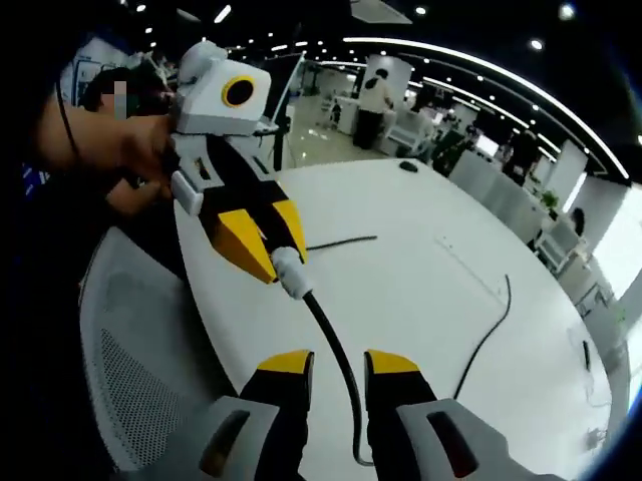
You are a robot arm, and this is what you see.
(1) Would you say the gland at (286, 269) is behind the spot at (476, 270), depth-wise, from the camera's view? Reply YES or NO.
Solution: NO.
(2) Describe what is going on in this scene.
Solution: In a large office with a dark ceiling and bright strip lights, a gripper on the left holds a pale fitting with a black cable running from it. Another gripper's jaws are near the cable at the bottom of the view. More dark cables lie on the table, and people and desks can be seen in the background.
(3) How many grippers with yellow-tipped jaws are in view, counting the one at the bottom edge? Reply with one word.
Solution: Two
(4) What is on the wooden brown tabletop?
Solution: The tabletop is white rather than wooden brown, and it has some dark cables lying on it.
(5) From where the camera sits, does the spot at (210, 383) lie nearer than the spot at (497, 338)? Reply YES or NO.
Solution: YES.
